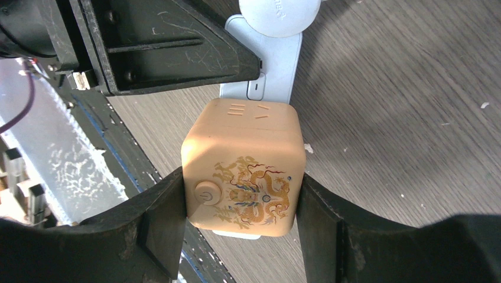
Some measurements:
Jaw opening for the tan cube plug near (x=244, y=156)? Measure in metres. It measures about 0.053 m.
